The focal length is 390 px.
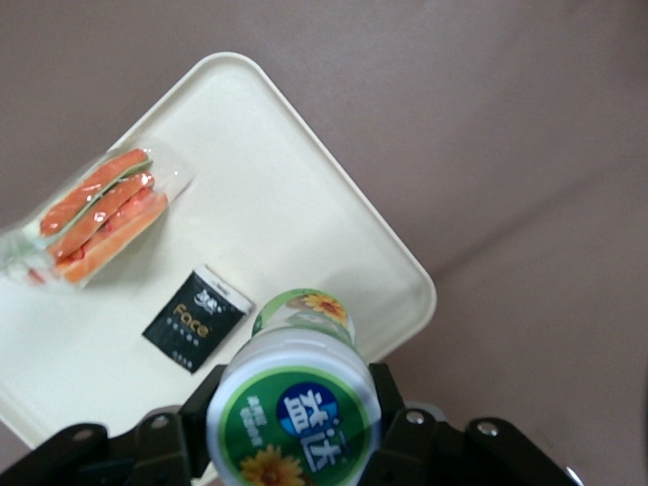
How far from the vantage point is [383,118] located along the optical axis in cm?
29.5

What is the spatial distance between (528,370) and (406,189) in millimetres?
184

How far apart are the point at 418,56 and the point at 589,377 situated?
11.65 inches

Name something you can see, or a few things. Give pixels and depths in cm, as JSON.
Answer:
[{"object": "green gum", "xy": [294, 410], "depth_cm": 11.5}]

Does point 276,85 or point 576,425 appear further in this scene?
point 576,425

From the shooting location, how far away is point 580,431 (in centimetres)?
33.4

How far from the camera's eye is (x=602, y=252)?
30.4 cm

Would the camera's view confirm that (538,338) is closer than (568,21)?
No

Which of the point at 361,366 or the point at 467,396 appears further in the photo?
the point at 467,396

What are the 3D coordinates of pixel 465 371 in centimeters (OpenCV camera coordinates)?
(11.6, 10.8, 32.9)

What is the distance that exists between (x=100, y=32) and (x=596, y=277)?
0.431 m

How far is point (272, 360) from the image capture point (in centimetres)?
11.4

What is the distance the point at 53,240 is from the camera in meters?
0.222

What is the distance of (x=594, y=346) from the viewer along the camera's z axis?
319mm

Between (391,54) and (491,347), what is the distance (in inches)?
9.72

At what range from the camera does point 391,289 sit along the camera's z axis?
0.317 metres

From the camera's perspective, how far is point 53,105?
306 mm

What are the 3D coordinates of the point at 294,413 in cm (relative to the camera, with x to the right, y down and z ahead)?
(-1.0, 5.0, 11.5)
